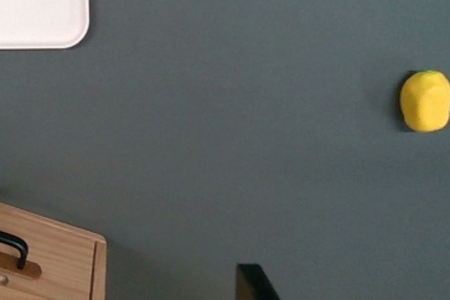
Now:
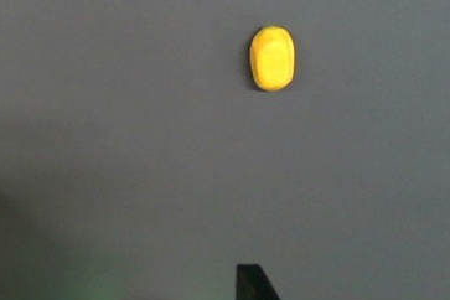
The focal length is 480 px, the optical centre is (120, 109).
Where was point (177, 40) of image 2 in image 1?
[328, 89]
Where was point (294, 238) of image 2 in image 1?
[435, 270]
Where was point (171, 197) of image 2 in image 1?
[317, 242]
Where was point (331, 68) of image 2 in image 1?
out of view
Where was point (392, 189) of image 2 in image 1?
out of view
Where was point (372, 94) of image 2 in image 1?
out of view
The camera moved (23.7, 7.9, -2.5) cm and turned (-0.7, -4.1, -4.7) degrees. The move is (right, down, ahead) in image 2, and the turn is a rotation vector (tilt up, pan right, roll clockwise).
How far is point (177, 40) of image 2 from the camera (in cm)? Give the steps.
In image 1: (328, 89)
Lens distortion: small
Corrected for the turn = (328, 89) rotated by (0.7, 4.1, 4.7) degrees = (371, 101)
Shift in x = 371 - 177 = 194 px
Pixels from centre = 371 - 120 = 251 px
Depth = (focal length * move right - pixels from centre * move ahead) / shift = (480 * 23.7 - 251 * (-2.5)) / 194 = (11376 - (-627.5)) / 194 = 12003.5 / 194 = 61.9 cm
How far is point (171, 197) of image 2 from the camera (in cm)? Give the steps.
In image 1: (317, 242)
Lens distortion: small
Corrected for the turn = (317, 242) rotated by (0.7, 4.1, 4.7) degrees = (346, 257)
Shift in x = 346 - 171 = 175 px
Pixels from centre = 346 - 120 = 226 px
Depth = (focal length * move right - pixels from centre * move ahead) / shift = (480 * 23.7 - 226 * (-2.5)) / 175 = (11376 - (-565)) / 175 = 11941 / 175 = 68.2 cm
